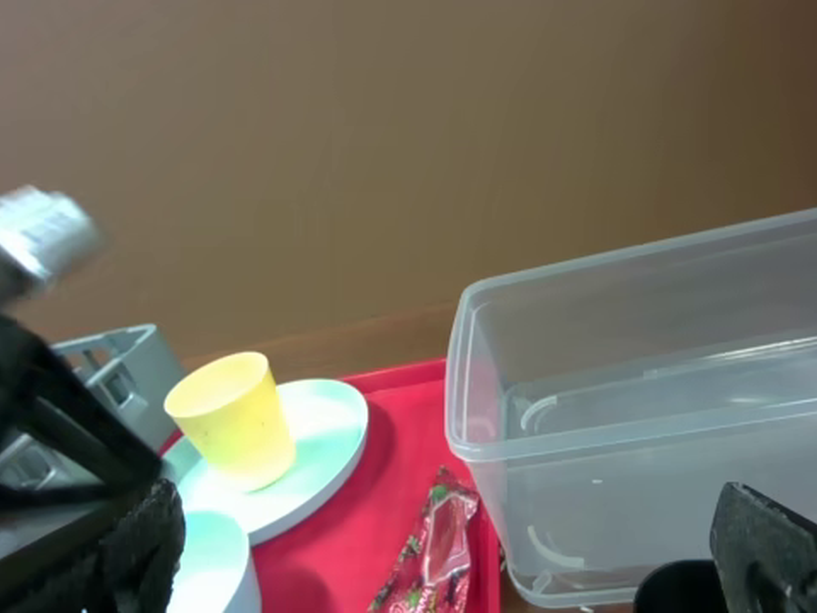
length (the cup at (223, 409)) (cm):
9.7
